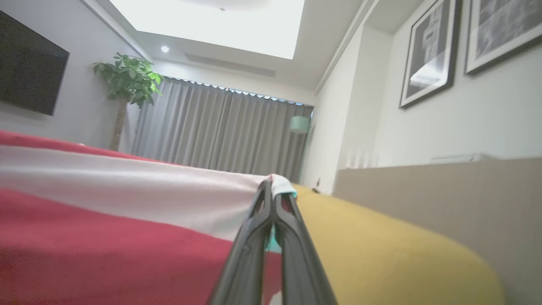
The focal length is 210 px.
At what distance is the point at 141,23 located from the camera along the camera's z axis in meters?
2.625

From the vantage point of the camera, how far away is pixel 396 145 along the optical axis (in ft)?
4.631

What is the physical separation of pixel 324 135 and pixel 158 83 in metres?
2.502

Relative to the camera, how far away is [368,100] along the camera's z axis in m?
1.720

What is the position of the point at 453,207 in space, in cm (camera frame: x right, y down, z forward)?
(52.7, 11.0, 59.2)

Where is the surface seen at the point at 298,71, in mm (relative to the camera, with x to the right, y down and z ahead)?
(412, -1482, 3159)

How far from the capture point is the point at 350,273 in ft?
1.559

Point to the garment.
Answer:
[106, 220]

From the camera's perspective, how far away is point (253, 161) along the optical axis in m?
3.583

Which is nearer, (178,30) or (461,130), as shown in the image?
(461,130)

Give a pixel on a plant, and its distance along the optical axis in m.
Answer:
[127,80], 2.687 m

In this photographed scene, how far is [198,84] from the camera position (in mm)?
3613

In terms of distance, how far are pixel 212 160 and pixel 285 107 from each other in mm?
1563

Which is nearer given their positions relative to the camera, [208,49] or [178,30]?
[178,30]

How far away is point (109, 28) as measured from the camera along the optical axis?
2600 mm

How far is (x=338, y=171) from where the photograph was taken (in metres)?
1.701

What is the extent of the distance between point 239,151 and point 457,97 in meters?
2.979

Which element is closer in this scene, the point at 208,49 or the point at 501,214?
the point at 501,214

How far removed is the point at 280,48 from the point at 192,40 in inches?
50.06
